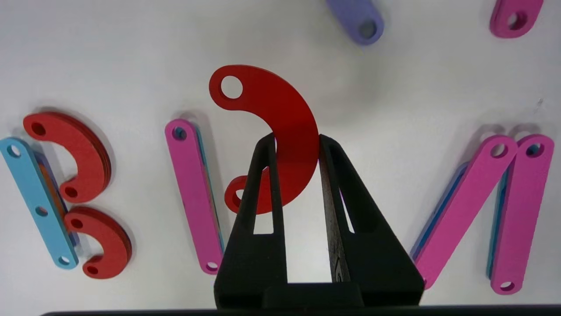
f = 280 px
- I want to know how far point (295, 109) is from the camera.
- about 12.1 cm
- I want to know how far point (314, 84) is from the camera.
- about 17.2 cm
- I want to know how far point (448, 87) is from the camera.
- about 16.5 cm
